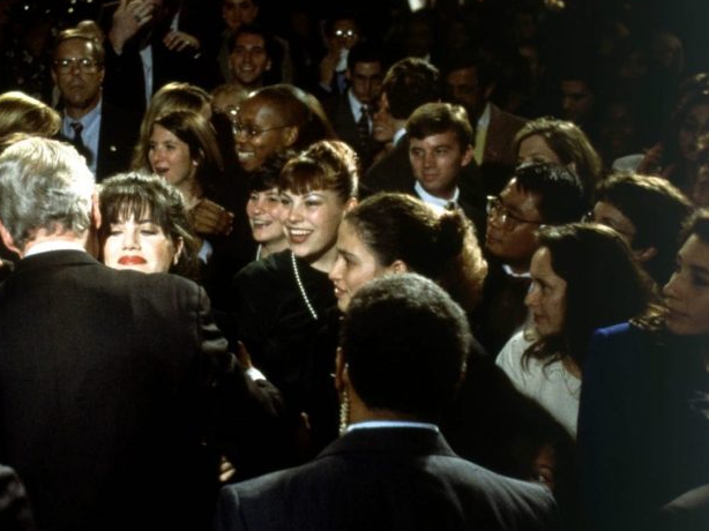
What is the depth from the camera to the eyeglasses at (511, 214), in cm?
427.3
